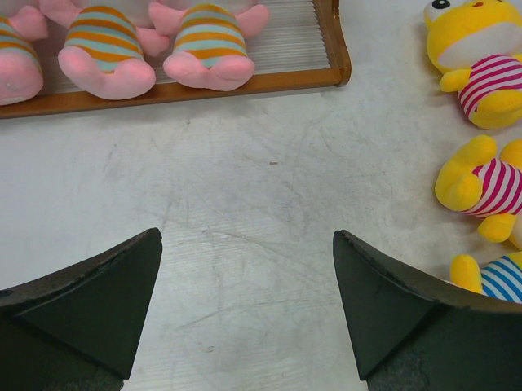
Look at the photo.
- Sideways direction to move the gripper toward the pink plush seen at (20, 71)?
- Left.
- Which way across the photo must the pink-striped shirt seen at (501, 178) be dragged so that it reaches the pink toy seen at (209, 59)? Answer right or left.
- Left.
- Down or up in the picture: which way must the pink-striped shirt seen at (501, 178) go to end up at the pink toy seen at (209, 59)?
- Up.
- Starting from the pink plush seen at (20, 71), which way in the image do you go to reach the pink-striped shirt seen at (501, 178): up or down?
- Down.
